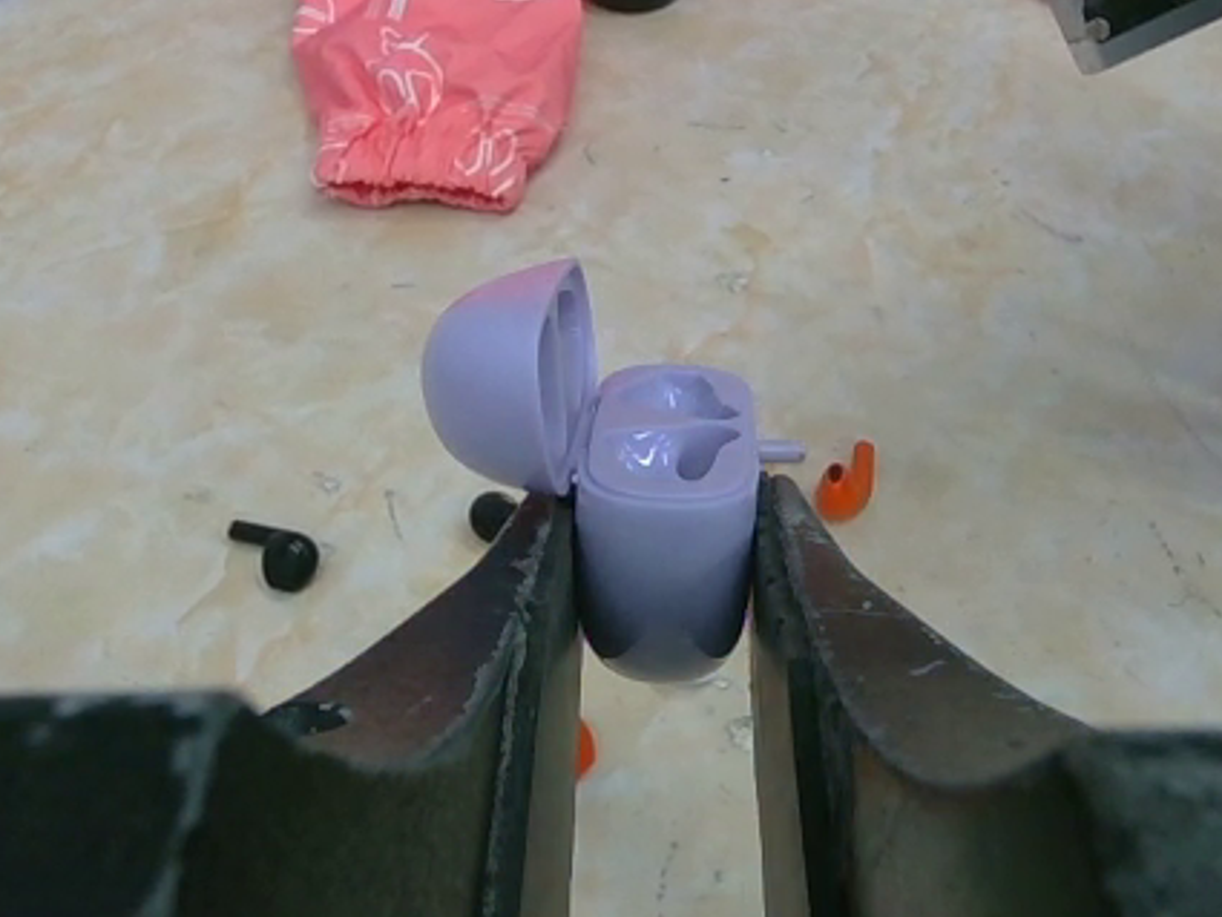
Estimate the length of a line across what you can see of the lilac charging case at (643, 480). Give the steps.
Real size ≈ 4.7 cm
Edge pixels: (497, 279), (743, 616)
Apparent size = √((743 − 497)² + (616 − 279)²) = 417 px
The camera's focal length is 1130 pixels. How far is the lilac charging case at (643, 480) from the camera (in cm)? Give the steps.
Depth = focal length × real size / apparent size = 1130 × 4.7 / 417 = 12.7 cm
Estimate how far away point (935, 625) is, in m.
0.296
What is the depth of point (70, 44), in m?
0.536
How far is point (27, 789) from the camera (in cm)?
3.3
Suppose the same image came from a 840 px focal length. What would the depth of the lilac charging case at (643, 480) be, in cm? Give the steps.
Depth = focal length × real size / apparent size = 840 × 4.7 / 417 = 9.5 cm
